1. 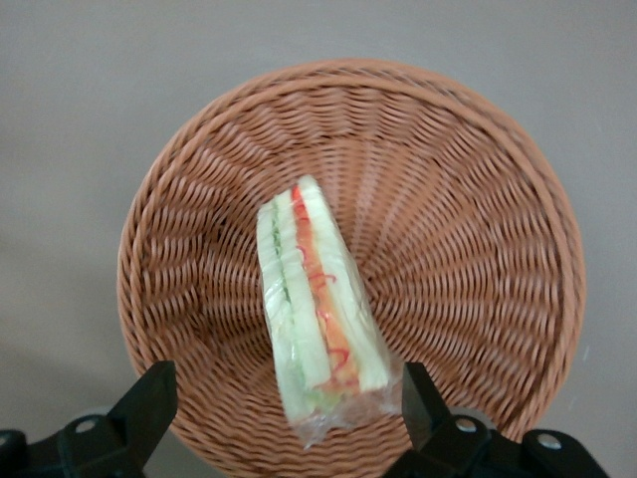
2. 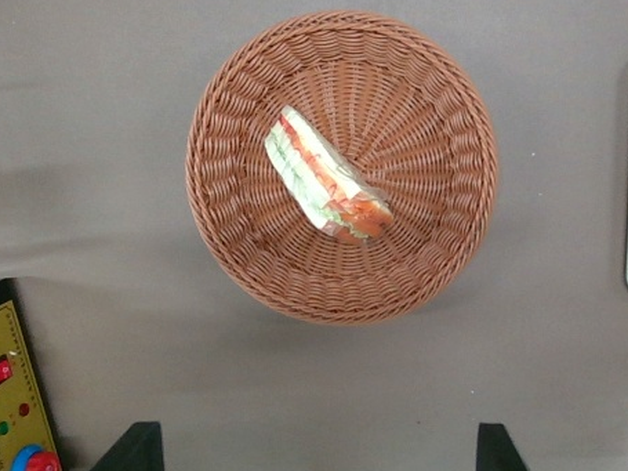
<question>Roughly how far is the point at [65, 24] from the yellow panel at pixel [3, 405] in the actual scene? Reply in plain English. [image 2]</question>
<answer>Approximately 393 millimeters.</answer>
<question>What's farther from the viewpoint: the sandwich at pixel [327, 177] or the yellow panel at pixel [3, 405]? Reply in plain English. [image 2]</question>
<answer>The yellow panel is farther.</answer>
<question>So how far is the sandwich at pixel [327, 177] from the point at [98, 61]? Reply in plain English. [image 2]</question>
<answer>The distance is about 276 millimeters.</answer>
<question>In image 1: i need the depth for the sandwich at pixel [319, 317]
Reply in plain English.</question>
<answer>That's 197 millimeters.</answer>
